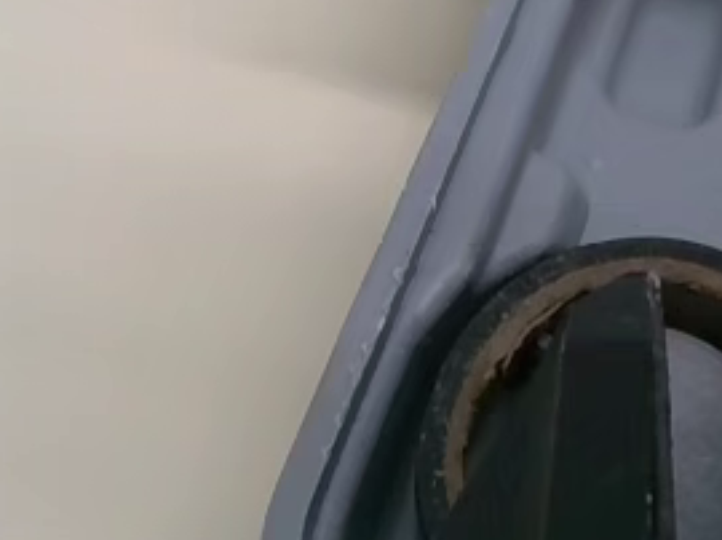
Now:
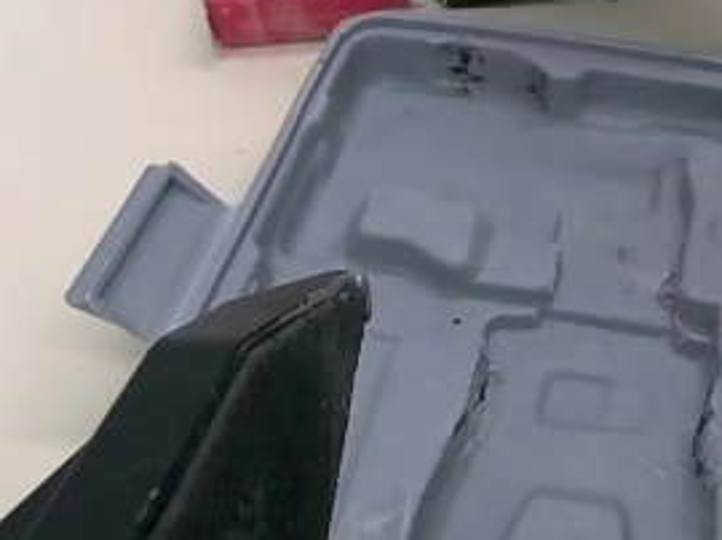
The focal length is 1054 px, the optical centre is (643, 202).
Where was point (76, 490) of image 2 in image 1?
on the gripper
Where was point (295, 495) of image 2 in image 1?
on the gripper
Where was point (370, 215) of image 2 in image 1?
out of view
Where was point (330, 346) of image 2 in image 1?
on the gripper
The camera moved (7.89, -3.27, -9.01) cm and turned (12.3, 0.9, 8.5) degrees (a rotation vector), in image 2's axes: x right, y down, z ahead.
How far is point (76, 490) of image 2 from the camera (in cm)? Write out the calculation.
Match in image 1: it moves with the camera, so can't triangulate
Depth by eye: about 6.2 cm
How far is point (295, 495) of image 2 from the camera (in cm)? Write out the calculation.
Match in image 1: it moves with the camera, so can't triangulate
Depth by eye: about 7.9 cm
